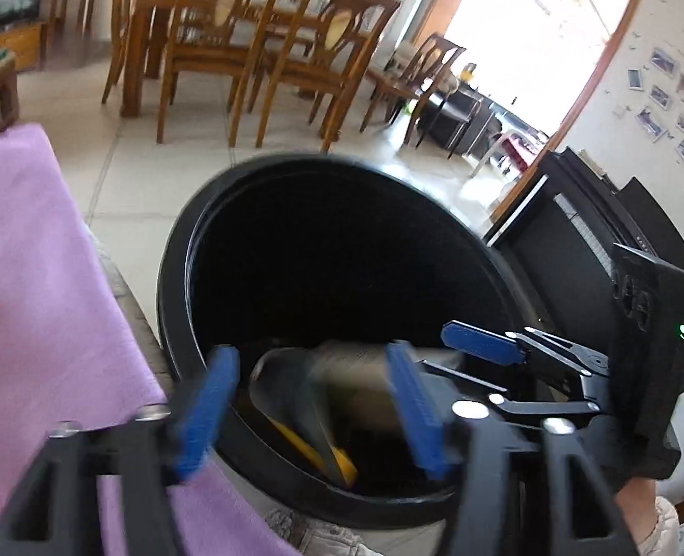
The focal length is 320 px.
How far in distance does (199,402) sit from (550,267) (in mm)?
2174

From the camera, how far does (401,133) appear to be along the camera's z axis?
2.74m

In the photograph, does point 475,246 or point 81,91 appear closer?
point 475,246

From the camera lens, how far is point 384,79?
2.21 metres

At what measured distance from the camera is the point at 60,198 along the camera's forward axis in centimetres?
13.4

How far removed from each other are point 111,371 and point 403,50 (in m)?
3.42

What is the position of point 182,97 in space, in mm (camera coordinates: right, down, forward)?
(-1050, -1224, 1712)

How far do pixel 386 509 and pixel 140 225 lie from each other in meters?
1.24

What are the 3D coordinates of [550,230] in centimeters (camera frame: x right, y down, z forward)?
(133.7, -29.0, 171.2)

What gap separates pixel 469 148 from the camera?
9.734 feet

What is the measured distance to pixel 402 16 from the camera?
2426mm

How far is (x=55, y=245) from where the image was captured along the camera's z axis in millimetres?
118

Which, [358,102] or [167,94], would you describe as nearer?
[167,94]

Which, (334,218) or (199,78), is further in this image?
(199,78)

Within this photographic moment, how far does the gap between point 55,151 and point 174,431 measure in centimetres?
179.6

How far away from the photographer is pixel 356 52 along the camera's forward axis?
1.41 meters

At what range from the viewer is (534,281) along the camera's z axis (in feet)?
6.15
